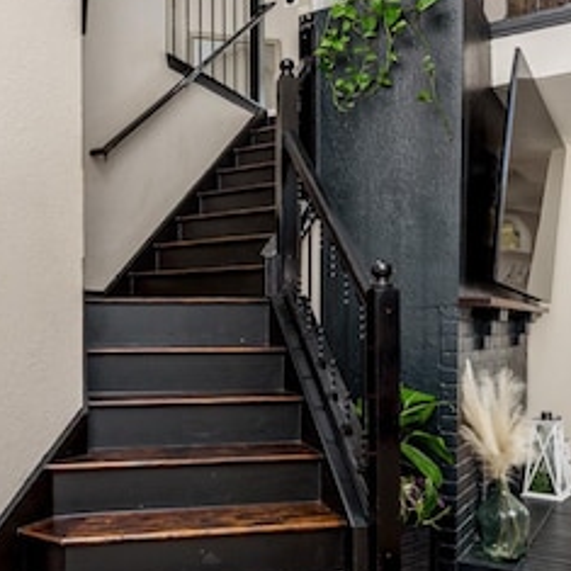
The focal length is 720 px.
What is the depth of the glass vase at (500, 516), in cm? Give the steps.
Endpoints: (504, 480), (503, 562)
True size: about 33.7 cm
Size in the image = sqrt((504 - 503)^2 + (562 - 480)^2) = 82 px
Depth = focal length * true size / size in the image = 720 * 33.7 / 82 = 295.9 cm
